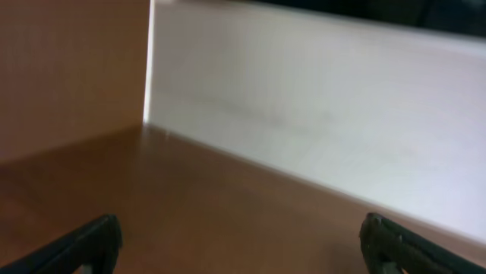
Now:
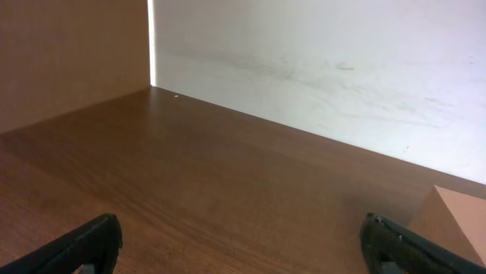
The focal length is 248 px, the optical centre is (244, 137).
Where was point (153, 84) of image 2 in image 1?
[145, 119]
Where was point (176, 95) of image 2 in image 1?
[168, 133]
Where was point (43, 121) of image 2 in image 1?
[31, 156]
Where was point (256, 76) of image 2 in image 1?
[248, 120]
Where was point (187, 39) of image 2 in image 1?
[183, 80]
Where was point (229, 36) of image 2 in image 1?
[225, 81]
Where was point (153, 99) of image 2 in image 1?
[145, 136]
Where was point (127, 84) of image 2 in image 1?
[121, 120]
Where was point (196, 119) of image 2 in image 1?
[187, 159]
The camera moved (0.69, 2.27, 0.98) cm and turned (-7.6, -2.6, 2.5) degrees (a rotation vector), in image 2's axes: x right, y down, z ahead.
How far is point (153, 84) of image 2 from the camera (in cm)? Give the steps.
In image 1: (145, 119)
Lens distortion: small
Corrected for the turn = (145, 119) rotated by (7.6, 2.6, -2.5) degrees = (155, 90)
Parallax in y = 90 - 84 = 6 px, too small to triangulate
Estimated depth: about 77.3 cm
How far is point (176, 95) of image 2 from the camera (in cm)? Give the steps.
In image 1: (168, 133)
Lens distortion: small
Corrected for the turn = (168, 133) rotated by (7.6, 2.6, -2.5) degrees = (179, 103)
Parallax in y = 103 - 95 = 8 px, too small to triangulate
Estimated depth: about 72.1 cm
